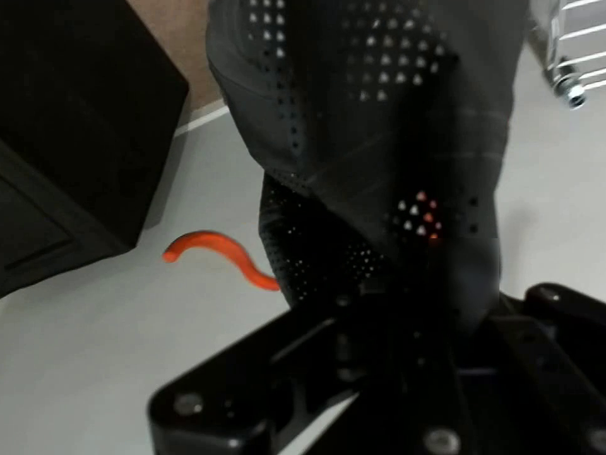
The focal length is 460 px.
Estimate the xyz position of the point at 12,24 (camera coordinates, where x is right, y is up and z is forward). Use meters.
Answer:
(-0.596, 0.418, 0.994)

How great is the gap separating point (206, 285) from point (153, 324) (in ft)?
0.490

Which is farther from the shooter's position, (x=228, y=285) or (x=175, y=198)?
(x=175, y=198)

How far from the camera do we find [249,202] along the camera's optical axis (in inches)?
46.56

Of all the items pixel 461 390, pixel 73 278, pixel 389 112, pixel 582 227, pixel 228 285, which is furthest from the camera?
pixel 73 278

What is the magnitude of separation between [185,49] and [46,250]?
726mm

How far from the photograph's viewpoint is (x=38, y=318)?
133.1 cm

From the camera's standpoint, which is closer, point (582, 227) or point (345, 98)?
point (345, 98)

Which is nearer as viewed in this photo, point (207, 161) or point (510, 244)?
point (510, 244)

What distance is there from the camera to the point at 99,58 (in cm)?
118.6

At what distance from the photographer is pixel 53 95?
3.373 ft

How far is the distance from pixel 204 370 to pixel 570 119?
93.8 centimetres

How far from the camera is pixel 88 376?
1.075 m

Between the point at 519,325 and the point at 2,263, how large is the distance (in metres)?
1.342

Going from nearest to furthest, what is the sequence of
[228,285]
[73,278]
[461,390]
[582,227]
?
[461,390] → [582,227] → [228,285] → [73,278]

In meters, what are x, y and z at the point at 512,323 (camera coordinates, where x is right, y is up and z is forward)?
(0.047, -0.021, 0.101)

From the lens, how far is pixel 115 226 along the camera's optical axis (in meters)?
1.065

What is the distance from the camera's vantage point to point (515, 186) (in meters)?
0.814

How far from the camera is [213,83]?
5.038ft

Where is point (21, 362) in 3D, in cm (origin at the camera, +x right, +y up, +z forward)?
(-72.4, -34.8, 123.9)

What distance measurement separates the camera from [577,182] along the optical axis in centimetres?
75.8

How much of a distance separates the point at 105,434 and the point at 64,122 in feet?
2.141

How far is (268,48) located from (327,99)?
24 mm
